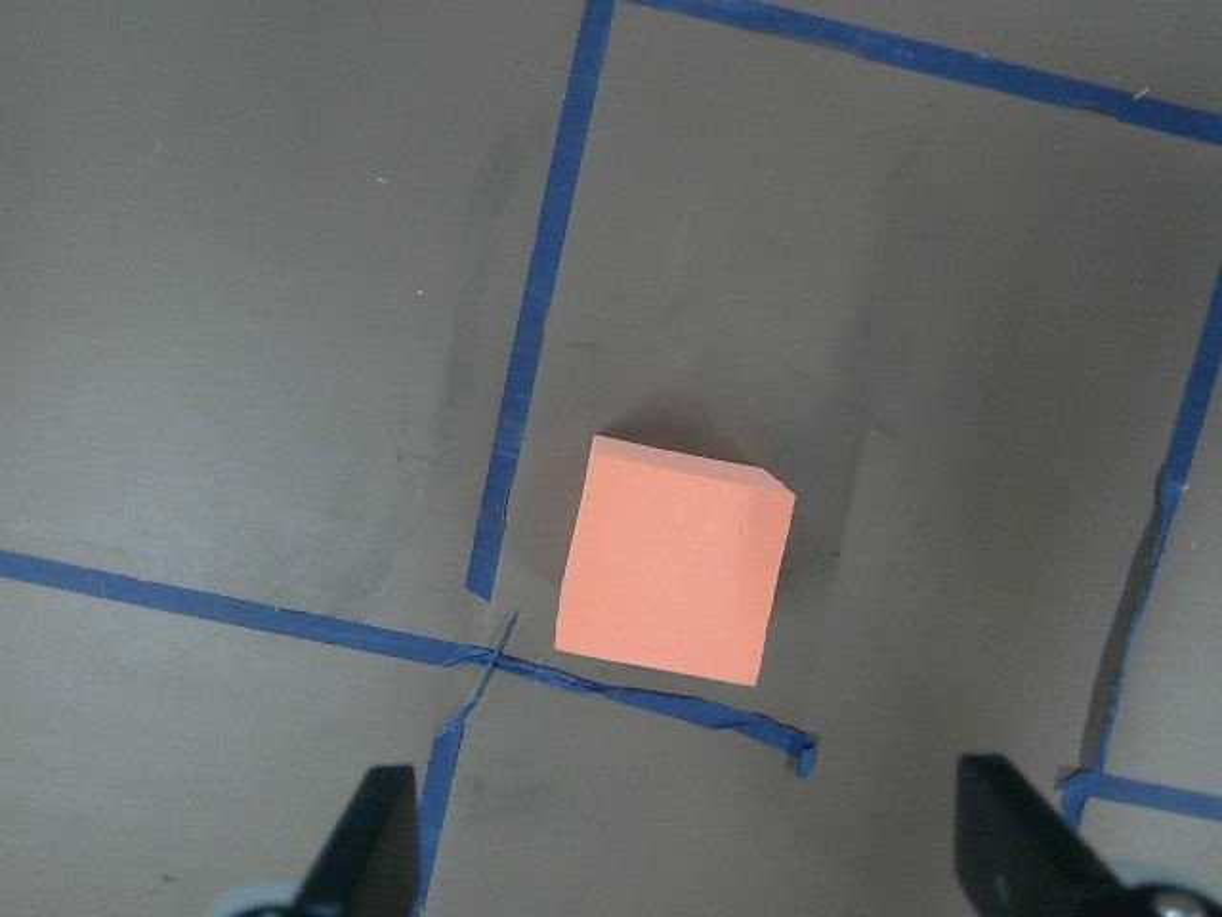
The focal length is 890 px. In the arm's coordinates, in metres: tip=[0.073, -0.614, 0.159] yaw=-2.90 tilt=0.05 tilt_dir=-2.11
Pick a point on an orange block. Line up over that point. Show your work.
Orange block: pixel (676, 549)
Going straight down, the gripper lands at: (647, 633)
Error right in the picture ≈ 0.009 m
Error up in the picture ≈ 0.025 m
Picture right, in the arm's axes = (cos(yaw), sin(yaw)) = (cos(-2.90), sin(-2.90)) = (-0.971, -0.239)
Picture up, in the arm's axes = (-sin(yaw), cos(yaw)) = (0.239, -0.971)
Move = error right × picture right + error up × picture up = 0.009 × (-0.971, -0.239) + 0.025 × (0.239, -0.971) = (-0.003, -0.026) m
Goal = tip + move = (0.073, -0.614) + (-0.003, -0.026) = (0.070, -0.640) m
Distance to move = √((-0.003)² + (-0.026)²) = 0.026 m
Lined up to begin with (within 0.02 m)? 0.026 ≥ 0.02, so no
